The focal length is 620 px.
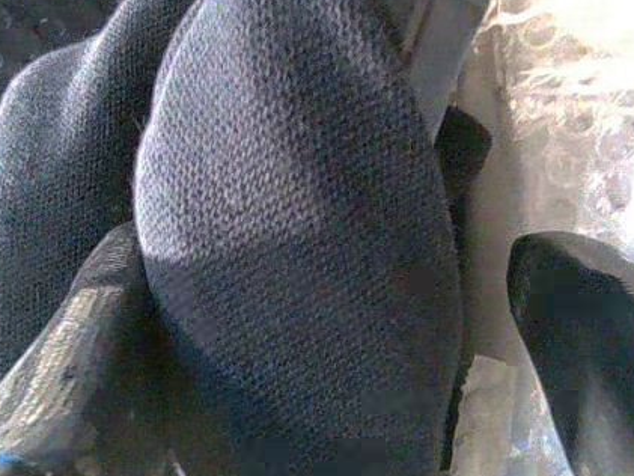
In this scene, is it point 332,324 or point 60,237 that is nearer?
point 332,324

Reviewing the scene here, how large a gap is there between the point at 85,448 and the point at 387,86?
4.9cm

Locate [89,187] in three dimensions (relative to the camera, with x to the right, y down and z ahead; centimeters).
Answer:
(-3.8, -0.9, 10.1)

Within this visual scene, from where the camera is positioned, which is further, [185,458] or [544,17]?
[544,17]

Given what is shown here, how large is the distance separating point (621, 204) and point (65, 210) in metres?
0.103

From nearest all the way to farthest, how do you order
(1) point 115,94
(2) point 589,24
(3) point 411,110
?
1. (3) point 411,110
2. (1) point 115,94
3. (2) point 589,24

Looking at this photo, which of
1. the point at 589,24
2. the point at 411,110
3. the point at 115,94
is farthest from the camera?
the point at 589,24

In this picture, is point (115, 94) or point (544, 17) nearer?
point (115, 94)

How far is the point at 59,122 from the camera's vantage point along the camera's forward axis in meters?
0.101

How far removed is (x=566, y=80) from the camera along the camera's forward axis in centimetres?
14.2

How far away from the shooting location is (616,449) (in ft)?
0.233

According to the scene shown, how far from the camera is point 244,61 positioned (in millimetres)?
70

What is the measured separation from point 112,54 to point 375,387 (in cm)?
6.7

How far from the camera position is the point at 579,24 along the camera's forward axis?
0.480 ft

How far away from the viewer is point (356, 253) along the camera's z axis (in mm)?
72

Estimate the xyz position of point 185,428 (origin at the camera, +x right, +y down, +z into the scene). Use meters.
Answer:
(-0.017, 0.025, 0.082)

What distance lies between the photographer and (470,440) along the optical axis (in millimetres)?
127

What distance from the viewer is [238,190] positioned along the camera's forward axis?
7.2 cm

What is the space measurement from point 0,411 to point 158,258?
0.081 feet

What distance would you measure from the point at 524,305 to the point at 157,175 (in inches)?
2.30

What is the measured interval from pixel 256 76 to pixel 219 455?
50mm

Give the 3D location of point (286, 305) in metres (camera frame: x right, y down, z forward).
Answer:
(-0.004, 0.008, 0.075)

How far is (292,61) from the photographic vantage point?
0.226 ft
